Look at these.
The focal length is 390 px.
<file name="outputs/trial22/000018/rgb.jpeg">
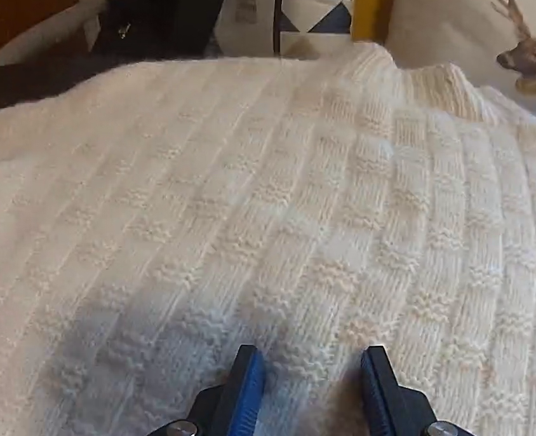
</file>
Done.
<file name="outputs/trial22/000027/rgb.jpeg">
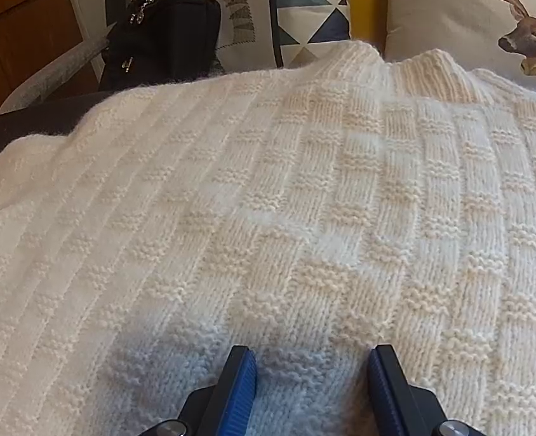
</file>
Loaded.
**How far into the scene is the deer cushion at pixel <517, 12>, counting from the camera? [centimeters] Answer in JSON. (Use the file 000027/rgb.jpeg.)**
{"value_cm": 45.7}

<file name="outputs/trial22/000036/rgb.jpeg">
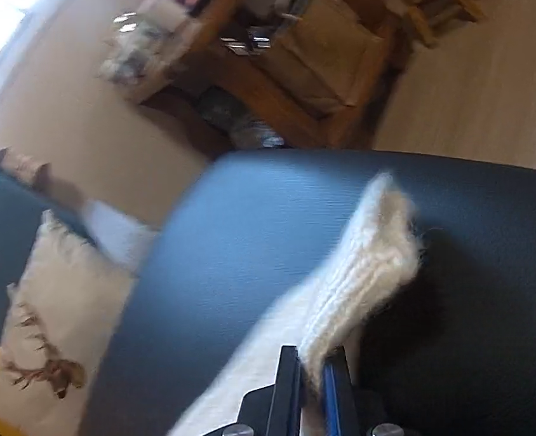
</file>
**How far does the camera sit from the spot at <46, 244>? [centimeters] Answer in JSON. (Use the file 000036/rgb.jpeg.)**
{"value_cm": 73.4}

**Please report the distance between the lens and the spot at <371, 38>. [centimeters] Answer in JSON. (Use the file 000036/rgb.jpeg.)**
{"value_cm": 83.9}

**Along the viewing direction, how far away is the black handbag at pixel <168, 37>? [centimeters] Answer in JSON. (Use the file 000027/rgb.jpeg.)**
{"value_cm": 59.1}

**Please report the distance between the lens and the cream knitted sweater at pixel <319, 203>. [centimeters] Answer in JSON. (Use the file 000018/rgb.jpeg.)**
{"value_cm": 17.5}

